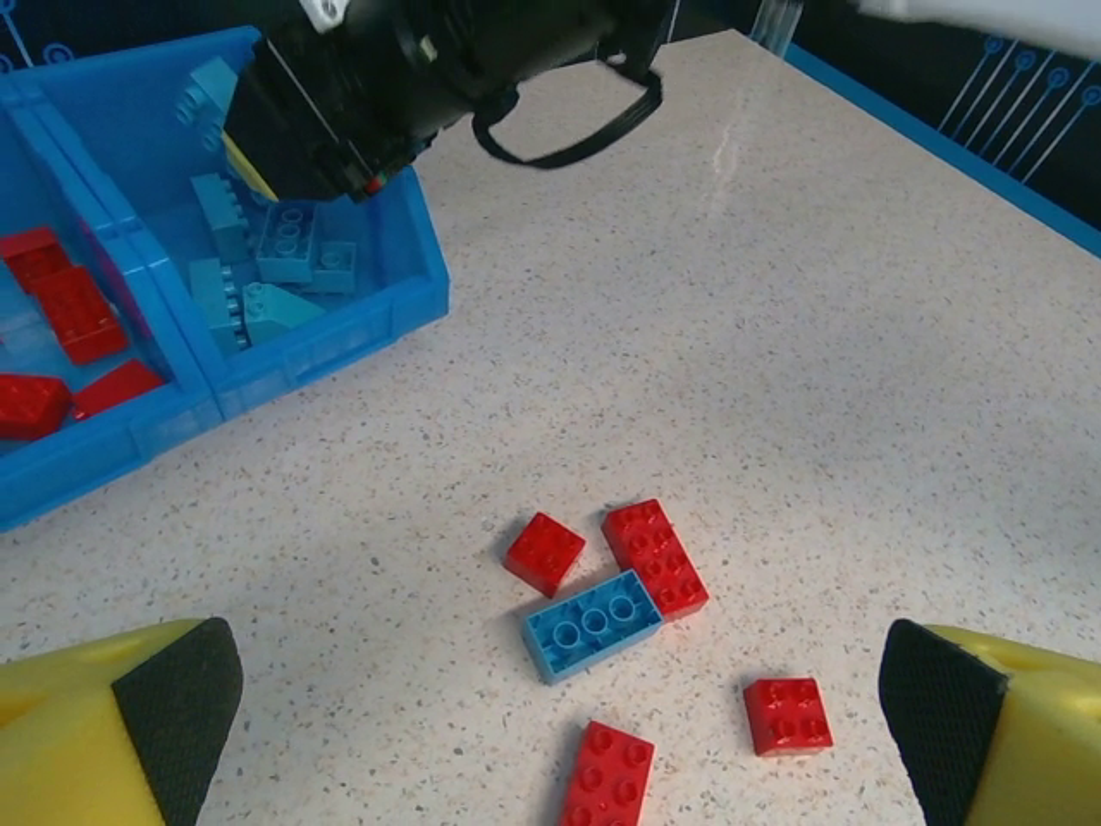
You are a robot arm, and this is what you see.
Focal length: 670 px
**Which side of the light blue brick at 582,628 is the inner side, facing the red four-stud square at 785,709, in the image, right or left?**
right

**Would denying that the light blue brick at 582,628 is to the right of the red four-stud square at 785,709 be a mistake?**
no

